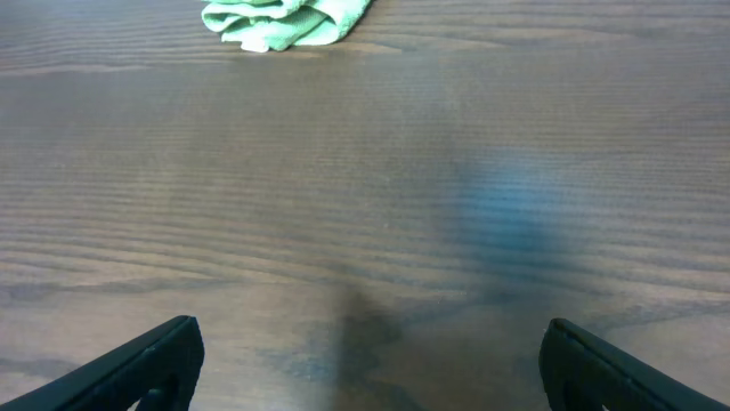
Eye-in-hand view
**Is the closest approach of the TCP's axis to the green cloth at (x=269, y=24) within 0.05 m? Write 1 for yes and 0 for no.**
0

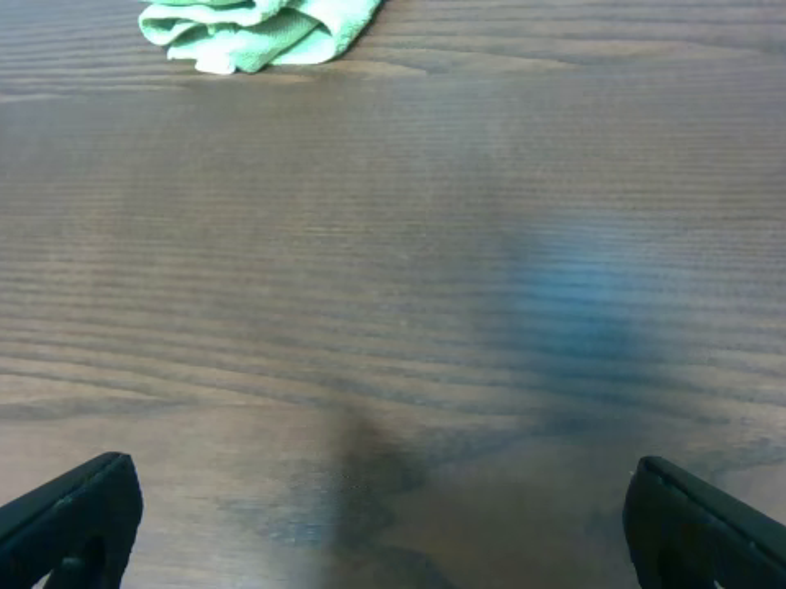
**Is the closest approach of the TCP's axis to the green cloth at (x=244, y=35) within 0.05 m? Write 1 for yes and 0 for no.**
0

